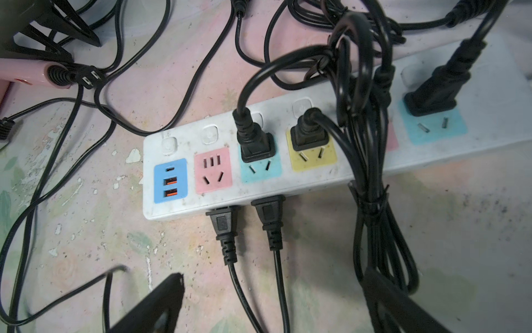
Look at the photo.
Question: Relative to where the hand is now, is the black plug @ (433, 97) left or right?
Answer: The answer is right.

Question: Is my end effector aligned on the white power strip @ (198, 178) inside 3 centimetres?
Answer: no

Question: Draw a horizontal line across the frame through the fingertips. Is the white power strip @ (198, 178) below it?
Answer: No.

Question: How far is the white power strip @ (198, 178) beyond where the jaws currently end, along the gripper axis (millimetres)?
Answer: 79 millimetres.

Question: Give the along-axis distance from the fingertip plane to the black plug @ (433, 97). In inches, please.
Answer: Roughly 2.6 inches ahead of the tips.

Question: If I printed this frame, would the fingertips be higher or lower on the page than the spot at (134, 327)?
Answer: The fingertips are higher in the frame.

